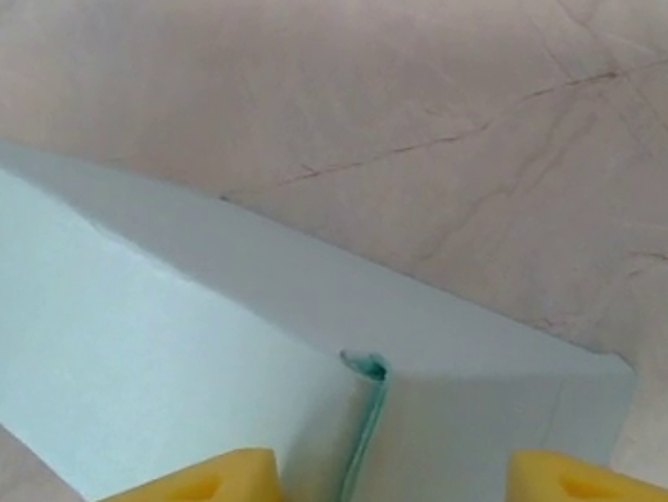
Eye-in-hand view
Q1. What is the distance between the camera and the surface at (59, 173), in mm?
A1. Close to 177mm.

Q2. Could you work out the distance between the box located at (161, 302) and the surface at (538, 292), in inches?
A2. Estimated: 4.0in.

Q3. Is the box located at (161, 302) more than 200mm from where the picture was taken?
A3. No.

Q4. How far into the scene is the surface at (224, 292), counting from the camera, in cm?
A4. It's 11.3cm away.

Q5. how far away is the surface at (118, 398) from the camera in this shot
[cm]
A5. The depth is 12.1cm.

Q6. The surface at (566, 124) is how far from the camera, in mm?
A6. Somewhere near 183mm.

